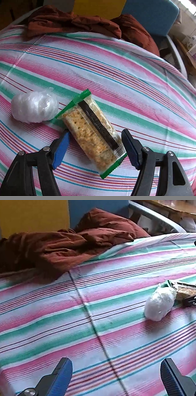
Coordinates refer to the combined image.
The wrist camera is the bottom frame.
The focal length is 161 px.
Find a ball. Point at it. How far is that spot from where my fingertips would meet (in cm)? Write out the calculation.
Where the fingertips would meet: pixel (115, 359), depth: about 13.1 cm
Ball: pixel (160, 302), depth: about 24.9 cm
Forward = object depth - fingertip depth = 24.9 - 13.1 = 11.8 cm
Right of the fingertips: about 7.1 cm
Down from the fingertips: about -5.9 cm
Total distance = sqrt(forward^2 + right^2 + down^2) = sqrt(11.8^2 + 7.1^2 + (-5.9)^2) = 15.0 cm
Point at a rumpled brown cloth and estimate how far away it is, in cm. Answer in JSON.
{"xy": [64, 247], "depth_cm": 31.4}
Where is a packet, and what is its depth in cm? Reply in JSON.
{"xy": [187, 288], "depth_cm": 30.1}
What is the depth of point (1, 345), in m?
0.208
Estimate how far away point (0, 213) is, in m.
0.520
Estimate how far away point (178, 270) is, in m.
0.371
